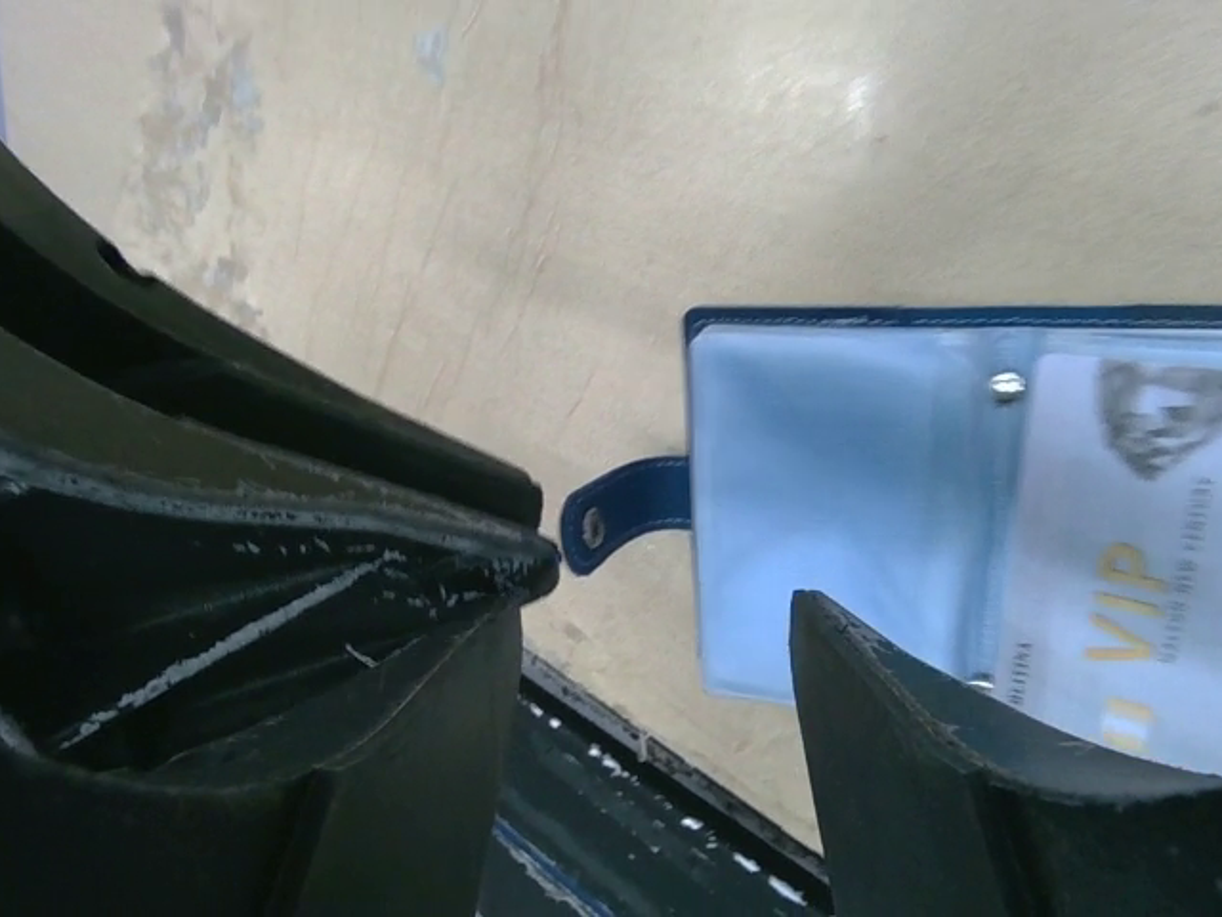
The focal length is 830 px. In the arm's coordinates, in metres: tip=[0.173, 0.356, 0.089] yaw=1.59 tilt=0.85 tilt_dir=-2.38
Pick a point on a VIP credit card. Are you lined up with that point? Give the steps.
VIP credit card: at (1194, 467)
Going straight down, the gripper lands at: (825, 527)
Gap right in the picture ~ 0.073 m
Gap up in the picture ~ 0.025 m
Picture right, in the arm's axes = (cos(yaw), sin(yaw)) = (cos(1.59), sin(1.59)) = (-0.019, 1.000)
Picture up, in the arm's axes = (-sin(yaw), cos(yaw)) = (-1.000, -0.019)
Move = gap right * picture right + gap up * picture up = 0.073 * (-0.019, 1.000) + 0.025 * (-1.000, -0.019) = (-0.026, 0.073) m
Target = tip + move = (0.173, 0.356) + (-0.026, 0.073) = (0.147, 0.429) m
Length of the move = sqrt((-0.026)**2 + 0.073**2) = 0.077 m
Lined up (within 0.02 m)? 0.077 >= 0.02, so no
